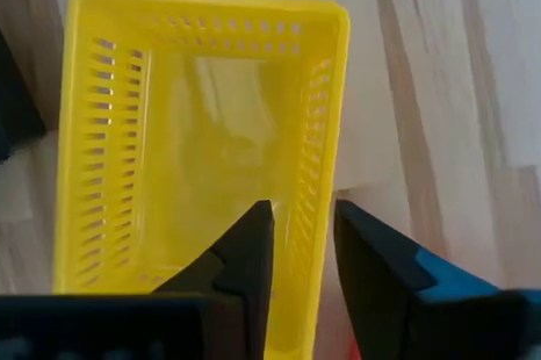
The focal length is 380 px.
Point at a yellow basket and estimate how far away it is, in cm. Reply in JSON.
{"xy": [202, 71], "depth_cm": 20.9}
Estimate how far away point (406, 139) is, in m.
0.206
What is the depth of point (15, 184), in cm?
22.5
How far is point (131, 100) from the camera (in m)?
0.199
